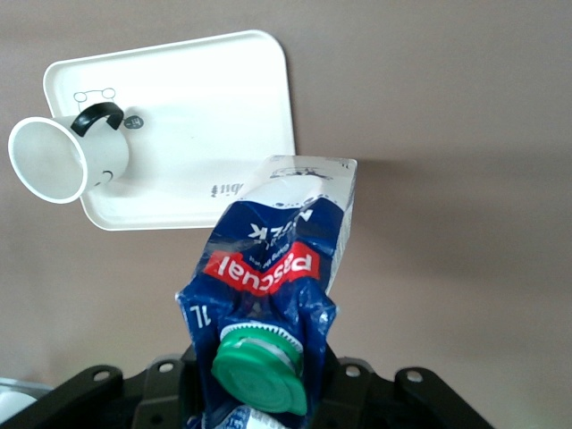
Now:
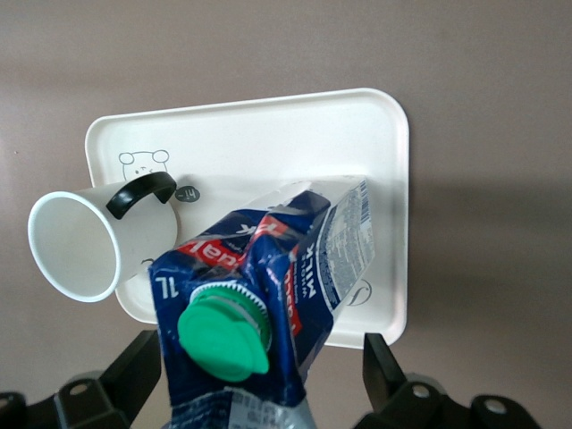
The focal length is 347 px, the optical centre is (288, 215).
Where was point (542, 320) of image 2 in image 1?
[386, 189]
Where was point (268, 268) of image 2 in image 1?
moved
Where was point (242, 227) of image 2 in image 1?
moved
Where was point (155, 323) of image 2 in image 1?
[119, 230]
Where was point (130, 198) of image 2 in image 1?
[87, 121]
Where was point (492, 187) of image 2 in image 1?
[345, 98]
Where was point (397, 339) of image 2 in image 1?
hidden
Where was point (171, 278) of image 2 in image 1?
moved
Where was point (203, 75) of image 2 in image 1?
[135, 24]
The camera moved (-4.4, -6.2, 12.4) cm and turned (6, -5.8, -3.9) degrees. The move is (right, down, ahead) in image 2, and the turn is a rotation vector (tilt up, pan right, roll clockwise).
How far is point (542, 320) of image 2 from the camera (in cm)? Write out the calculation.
In image 1: (386, 189)
Lens distortion: small
Corrected for the turn = (386, 189) rotated by (-6, 5.8, 3.9) degrees = (425, 233)
Parallax in x = 425 - 542 = -117 px
Pixels from centre = 425 - 288 = 137 px
Depth = (focal length * move right - pixels from centre * move ahead) / parallax = (347 * (-4.4) - 137 * 12.4) / (-117) = (-1526.8 - 1698.8) / (-117) = -3225.6 / (-117) = 27.6 cm
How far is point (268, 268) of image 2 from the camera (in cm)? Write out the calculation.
In image 1: it moved, so can't triangulate
Depth by eye ~ 11.2 cm
